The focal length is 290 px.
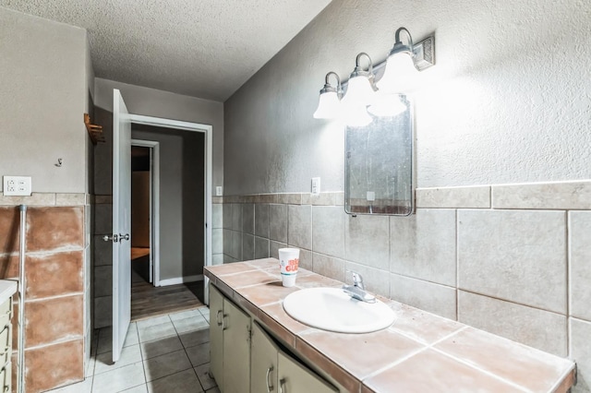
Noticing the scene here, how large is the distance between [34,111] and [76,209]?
0.64m

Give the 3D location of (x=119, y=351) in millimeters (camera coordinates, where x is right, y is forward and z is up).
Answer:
(-1232, 2014, -1083)

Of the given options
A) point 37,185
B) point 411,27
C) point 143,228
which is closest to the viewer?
point 411,27

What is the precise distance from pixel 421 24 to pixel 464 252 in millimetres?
896

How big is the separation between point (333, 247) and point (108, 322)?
2.34m

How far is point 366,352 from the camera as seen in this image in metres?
0.78

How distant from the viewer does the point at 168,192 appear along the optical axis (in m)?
3.96

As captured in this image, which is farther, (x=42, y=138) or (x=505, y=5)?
(x=42, y=138)

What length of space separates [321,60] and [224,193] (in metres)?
1.91

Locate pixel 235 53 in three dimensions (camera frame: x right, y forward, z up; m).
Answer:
(-0.46, 2.18, 1.09)

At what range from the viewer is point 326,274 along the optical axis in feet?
5.27

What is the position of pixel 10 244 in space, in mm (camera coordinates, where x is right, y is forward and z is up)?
(-1673, 1689, -279)

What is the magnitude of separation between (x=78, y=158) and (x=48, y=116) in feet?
0.95

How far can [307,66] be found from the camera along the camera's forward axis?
183 centimetres

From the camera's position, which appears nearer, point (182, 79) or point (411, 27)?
point (411, 27)

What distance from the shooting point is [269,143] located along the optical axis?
2.28m

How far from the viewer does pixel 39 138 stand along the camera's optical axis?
177 cm

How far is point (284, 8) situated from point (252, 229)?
1.63 meters

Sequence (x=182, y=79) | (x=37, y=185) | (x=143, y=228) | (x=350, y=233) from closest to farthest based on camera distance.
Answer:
(x=350, y=233) → (x=37, y=185) → (x=182, y=79) → (x=143, y=228)

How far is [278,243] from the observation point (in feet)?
6.80

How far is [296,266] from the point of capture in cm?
139

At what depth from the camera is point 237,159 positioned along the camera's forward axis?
9.39 ft
